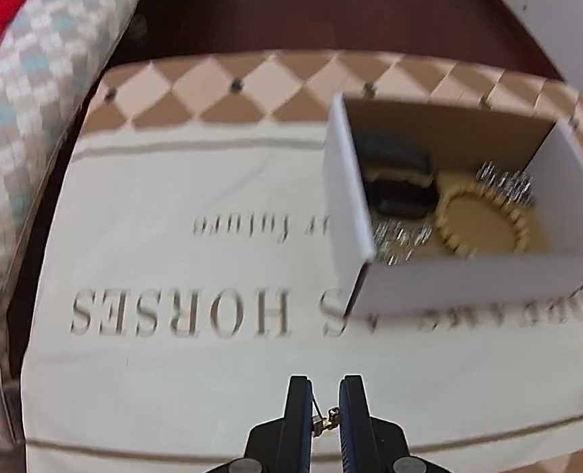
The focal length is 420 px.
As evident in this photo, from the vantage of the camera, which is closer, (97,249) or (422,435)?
(422,435)

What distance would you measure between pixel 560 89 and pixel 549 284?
1.061ft

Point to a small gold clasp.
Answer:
(322, 421)

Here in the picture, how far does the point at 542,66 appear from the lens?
1.196 meters

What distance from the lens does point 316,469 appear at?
20.1 centimetres

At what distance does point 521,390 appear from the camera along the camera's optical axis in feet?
0.736

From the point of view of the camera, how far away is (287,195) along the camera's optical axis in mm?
297

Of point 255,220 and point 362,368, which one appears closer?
point 362,368

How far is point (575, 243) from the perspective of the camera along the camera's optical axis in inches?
9.95

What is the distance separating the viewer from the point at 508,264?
7.99 inches

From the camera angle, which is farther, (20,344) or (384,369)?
(20,344)

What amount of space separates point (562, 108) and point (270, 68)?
0.330 m

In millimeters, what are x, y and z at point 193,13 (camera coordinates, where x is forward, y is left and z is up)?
(1289, 356, 794)

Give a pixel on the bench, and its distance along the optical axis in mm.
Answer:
(183, 374), 227 mm

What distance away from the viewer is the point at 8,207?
0.313 m

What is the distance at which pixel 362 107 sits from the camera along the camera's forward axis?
26.0 centimetres

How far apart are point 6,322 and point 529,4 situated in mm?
1775

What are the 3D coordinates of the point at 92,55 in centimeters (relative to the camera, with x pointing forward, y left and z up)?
(44.7, 25.3, 23.3)

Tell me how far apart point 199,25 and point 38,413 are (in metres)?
1.319
